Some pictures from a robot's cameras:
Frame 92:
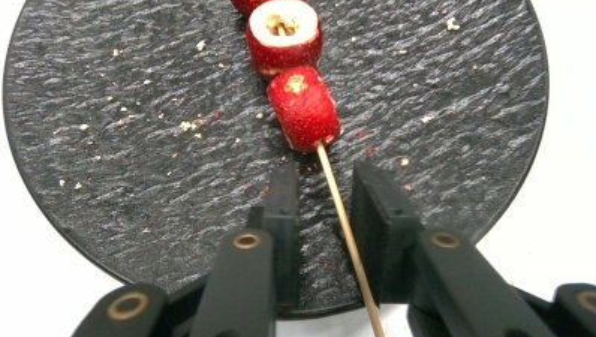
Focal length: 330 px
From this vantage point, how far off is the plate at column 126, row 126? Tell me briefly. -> Somewhere near 0.124 m.
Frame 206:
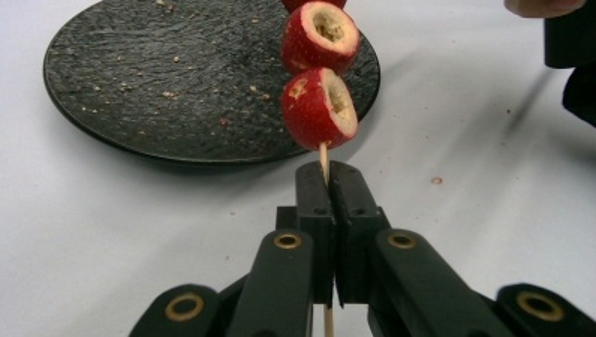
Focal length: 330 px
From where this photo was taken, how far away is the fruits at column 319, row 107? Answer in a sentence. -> The fruits at column 319, row 107 sit about 0.097 m away.
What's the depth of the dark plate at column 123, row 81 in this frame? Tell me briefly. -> Roughly 0.194 m.
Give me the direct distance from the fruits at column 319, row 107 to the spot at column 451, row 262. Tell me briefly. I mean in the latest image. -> Just about 0.112 m.
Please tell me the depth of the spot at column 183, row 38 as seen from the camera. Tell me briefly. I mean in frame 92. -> Around 0.141 m.
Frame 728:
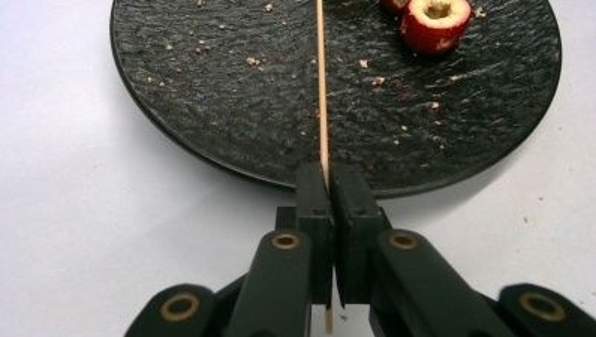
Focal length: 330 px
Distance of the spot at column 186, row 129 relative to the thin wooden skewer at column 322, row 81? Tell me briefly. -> Close to 0.063 m.
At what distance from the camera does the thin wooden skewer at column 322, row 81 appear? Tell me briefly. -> 0.144 m from the camera.
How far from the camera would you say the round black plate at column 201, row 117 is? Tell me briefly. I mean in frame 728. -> Close to 0.126 m.
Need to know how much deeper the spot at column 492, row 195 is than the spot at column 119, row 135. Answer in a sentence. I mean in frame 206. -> The gap is 0.035 m.
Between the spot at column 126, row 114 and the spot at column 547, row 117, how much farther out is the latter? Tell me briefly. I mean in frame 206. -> Approximately 0.075 m.
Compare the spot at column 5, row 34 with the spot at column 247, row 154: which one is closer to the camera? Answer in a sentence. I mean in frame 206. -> I'd say the spot at column 247, row 154.
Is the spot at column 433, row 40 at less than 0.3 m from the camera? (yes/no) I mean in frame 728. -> yes
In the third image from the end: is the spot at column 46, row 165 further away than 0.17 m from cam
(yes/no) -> no
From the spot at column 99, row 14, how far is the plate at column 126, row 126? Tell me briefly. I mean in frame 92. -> Looks like 0.055 m.
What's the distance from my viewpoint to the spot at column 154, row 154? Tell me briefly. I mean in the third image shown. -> Estimated at 0.140 m.
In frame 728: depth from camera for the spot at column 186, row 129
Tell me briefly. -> 0.120 m, roughly.
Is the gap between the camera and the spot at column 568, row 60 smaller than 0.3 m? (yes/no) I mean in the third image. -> yes
